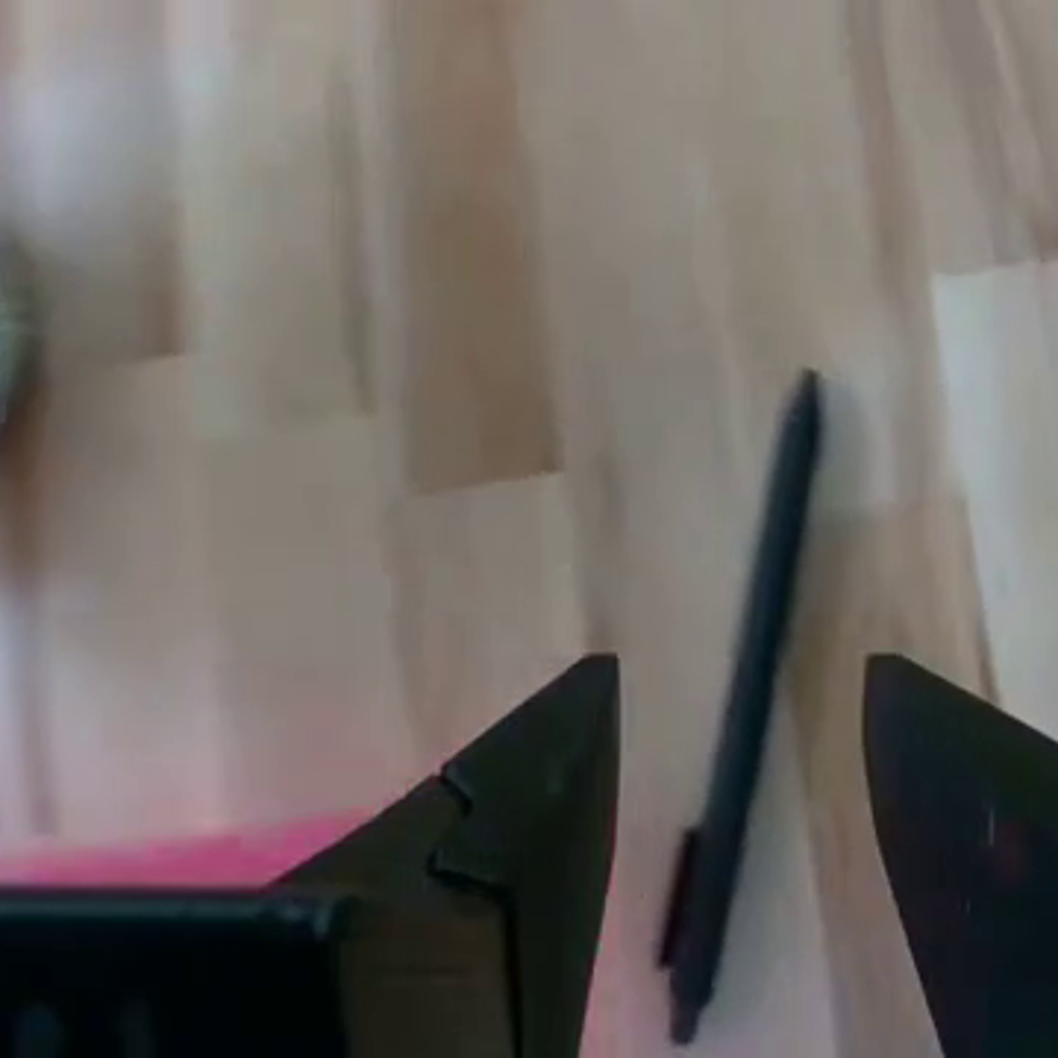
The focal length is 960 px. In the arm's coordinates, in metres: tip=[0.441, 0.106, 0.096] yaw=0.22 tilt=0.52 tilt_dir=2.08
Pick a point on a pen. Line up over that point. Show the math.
Pen: at (753, 662)
Where the gripper would land: (795, 691)
Error right in the image: about -0.009 m
Error up in the image: about 0.006 m
Image right, in the arm's axes = (cos(yaw), sin(yaw)) = (cos(0.22), sin(0.22)) = (0.976, 0.218)
Image up, in the arm's axes = (-sin(yaw), cos(yaw)) = (-0.218, 0.976)
Move = error right * image right + error up * image up = -0.009 * (0.976, 0.218) + 0.006 * (-0.218, 0.976) = (-0.010, 0.004) m
Goal = tip + move = (0.441, 0.106) + (-0.010, 0.004) = (0.431, 0.110) m
Length of the move = sqrt((-0.010)^2 + 0.004^2) = 0.011 m
Lined up already (within 0.02 m)? 0.011 < 0.02, so yes
